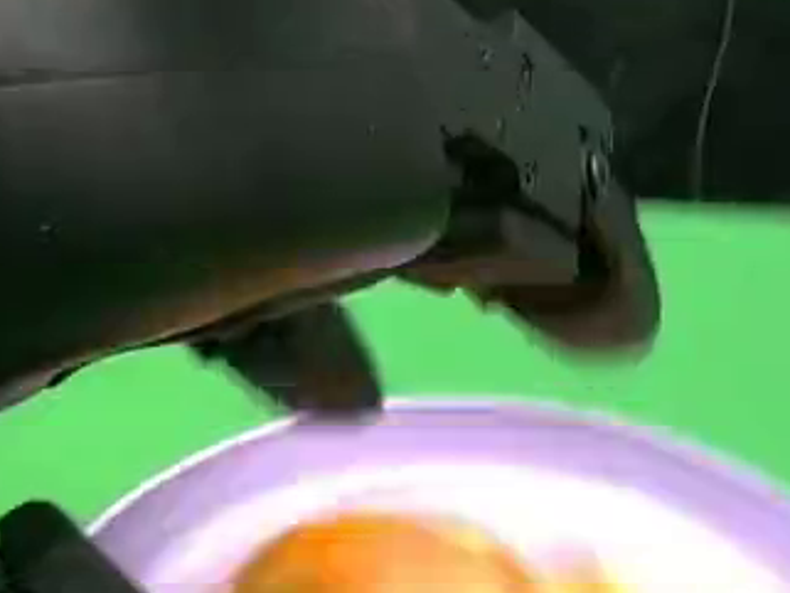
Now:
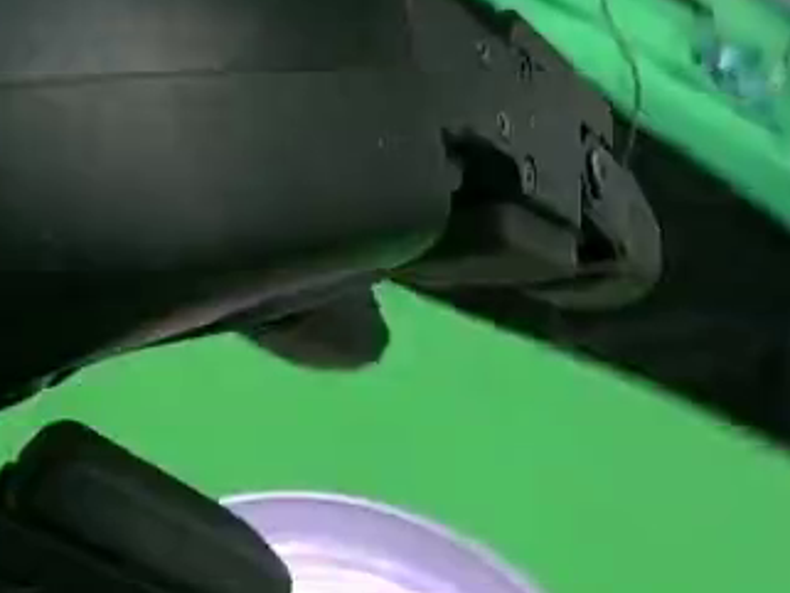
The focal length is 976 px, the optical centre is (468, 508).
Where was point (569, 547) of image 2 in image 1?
[753, 403]
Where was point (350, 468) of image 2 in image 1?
[444, 376]
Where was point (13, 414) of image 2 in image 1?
[25, 407]
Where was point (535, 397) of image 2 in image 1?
[673, 256]
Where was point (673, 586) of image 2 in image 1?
out of view
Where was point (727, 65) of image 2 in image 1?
out of view
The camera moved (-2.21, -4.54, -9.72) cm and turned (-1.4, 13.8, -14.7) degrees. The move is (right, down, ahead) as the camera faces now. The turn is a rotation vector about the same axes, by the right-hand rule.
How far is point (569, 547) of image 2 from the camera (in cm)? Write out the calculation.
In image 1: (753, 403)
Lens distortion: small
Corrected for the turn = (753, 403) rotated by (1.4, -13.8, 14.7) degrees = (532, 427)
Shift in y = 427 - 547 = -120 px
Pixels from centre = 427 - 508 = -81 px
Depth = (focal length * move down - pixels from centre * move ahead) / shift = (976 * (-4.54) - (-81) * (-9.72)) / (-120) = (-4431.04 - 787.32) / (-120) = -5218.36 / (-120) = 43.5 cm
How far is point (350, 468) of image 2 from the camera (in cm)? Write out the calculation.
In image 1: (444, 376)
Lens distortion: small
Corrected for the turn = (444, 376) rotated by (1.4, -13.8, 14.7) degrees = (244, 315)
Shift in y = 315 - 468 = -153 px
Pixels from centre = 315 - 508 = -193 px
Depth = (focal length * move down - pixels from centre * move ahead) / shift = (976 * (-4.54) - (-193) * (-9.72)) / (-153) = (-4431.04 - 1875.96) / (-153) = -6307 / (-153) = 41.2 cm
